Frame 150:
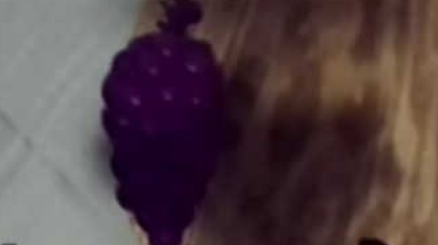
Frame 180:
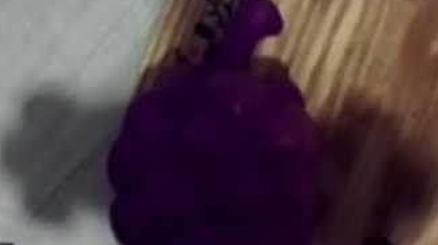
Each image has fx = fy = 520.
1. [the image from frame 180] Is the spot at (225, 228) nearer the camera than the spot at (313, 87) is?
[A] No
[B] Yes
[B] Yes
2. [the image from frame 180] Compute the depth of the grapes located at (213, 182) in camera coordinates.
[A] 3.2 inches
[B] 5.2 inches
[B] 5.2 inches
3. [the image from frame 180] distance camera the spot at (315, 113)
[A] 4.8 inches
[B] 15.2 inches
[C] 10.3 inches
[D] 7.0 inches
[D] 7.0 inches
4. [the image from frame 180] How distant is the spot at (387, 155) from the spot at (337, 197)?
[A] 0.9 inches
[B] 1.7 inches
[A] 0.9 inches
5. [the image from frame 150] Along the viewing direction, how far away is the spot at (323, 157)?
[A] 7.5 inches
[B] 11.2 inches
[B] 11.2 inches
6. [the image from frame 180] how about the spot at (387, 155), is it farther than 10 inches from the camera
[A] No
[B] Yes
[A] No
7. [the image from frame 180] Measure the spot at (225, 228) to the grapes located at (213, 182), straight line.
0.5 inches
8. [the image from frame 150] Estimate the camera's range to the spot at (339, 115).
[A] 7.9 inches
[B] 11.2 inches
[B] 11.2 inches
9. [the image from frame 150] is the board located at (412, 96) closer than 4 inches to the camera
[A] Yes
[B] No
[B] No
